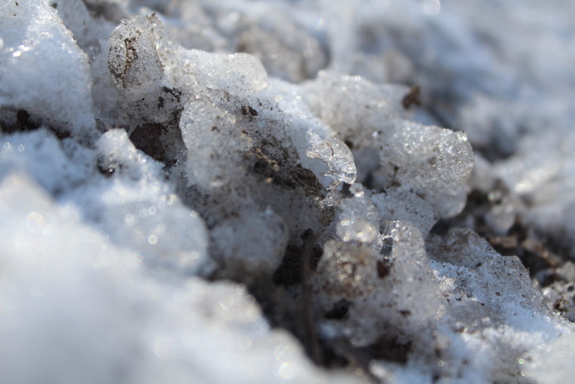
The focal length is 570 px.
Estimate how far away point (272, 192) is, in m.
0.142
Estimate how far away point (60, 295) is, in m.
0.117
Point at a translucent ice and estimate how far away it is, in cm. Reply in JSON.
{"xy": [333, 158], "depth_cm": 16.0}
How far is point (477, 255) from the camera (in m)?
0.167
